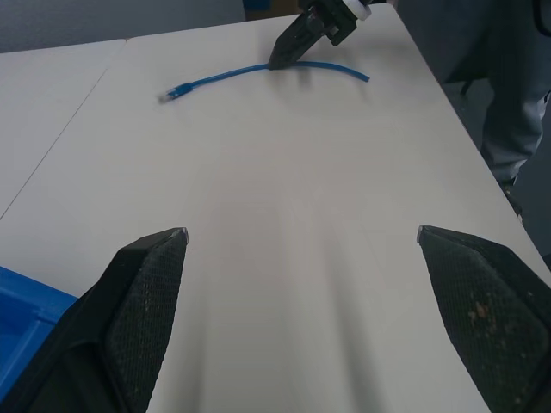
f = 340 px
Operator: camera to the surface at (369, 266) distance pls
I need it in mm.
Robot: 205 millimetres
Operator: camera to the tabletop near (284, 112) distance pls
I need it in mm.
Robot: 318 millimetres
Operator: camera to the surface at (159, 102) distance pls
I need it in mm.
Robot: 360 millimetres
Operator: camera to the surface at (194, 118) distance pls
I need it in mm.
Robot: 331 millimetres
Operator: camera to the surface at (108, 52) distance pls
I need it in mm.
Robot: 474 millimetres
